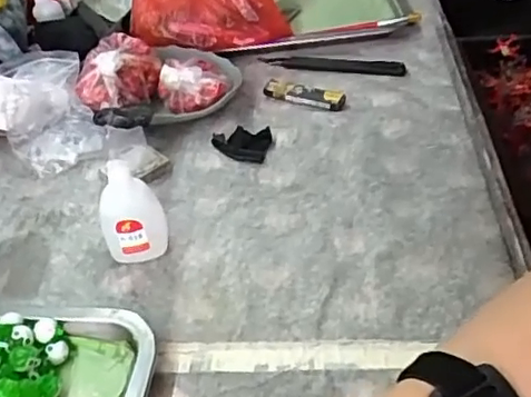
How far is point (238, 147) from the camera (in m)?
0.549
